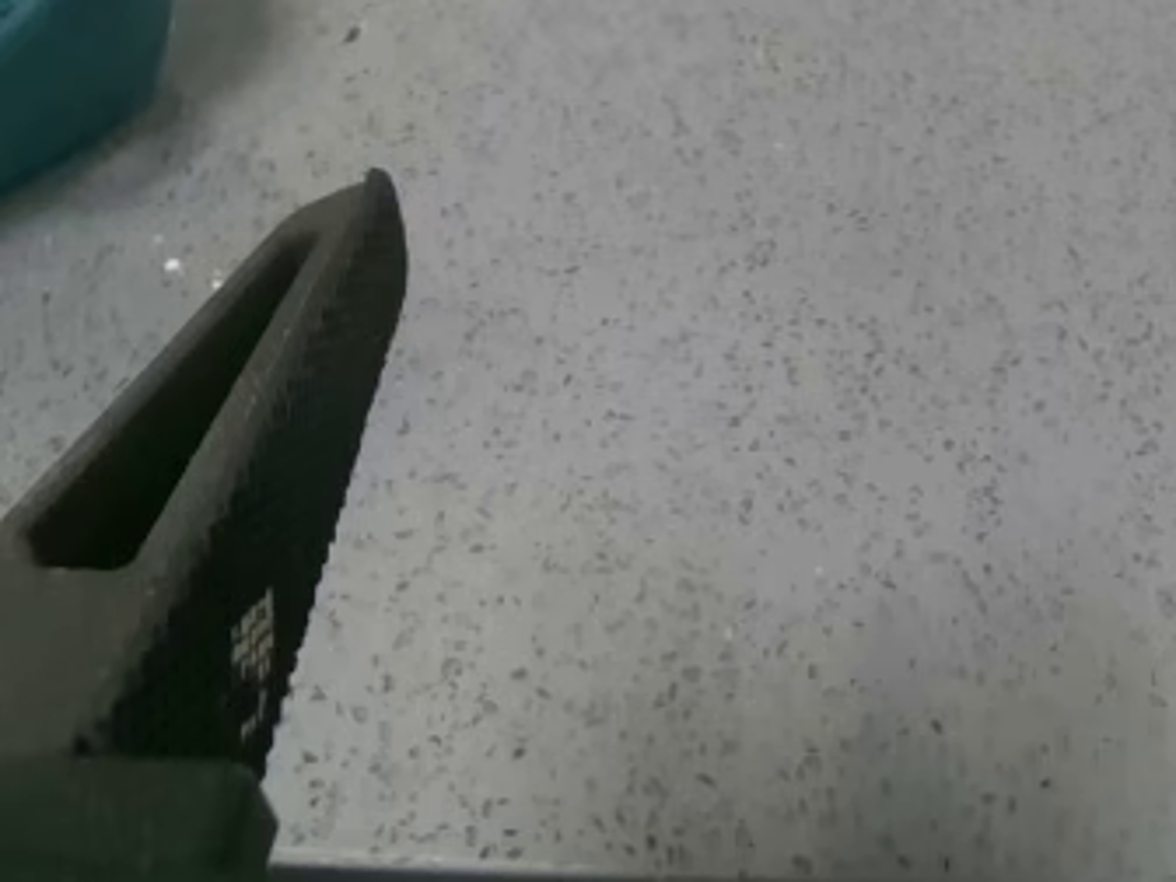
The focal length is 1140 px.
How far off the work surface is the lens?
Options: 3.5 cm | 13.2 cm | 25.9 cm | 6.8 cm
25.9 cm
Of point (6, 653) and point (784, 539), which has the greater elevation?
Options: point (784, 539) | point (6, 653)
point (6, 653)
